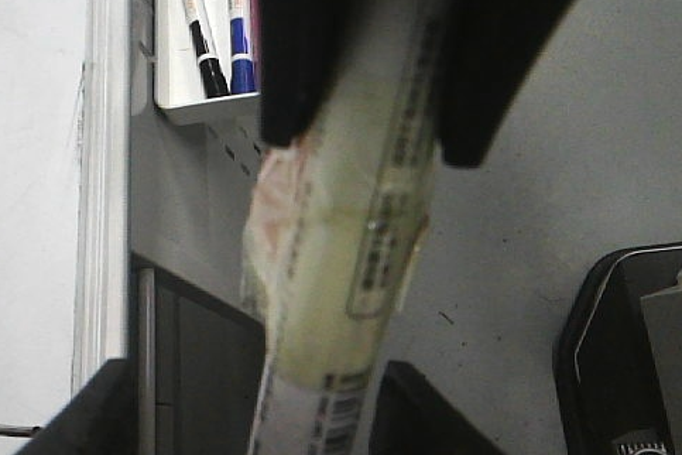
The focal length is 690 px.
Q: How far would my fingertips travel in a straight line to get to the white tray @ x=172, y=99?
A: Distance is 35.5 centimetres.
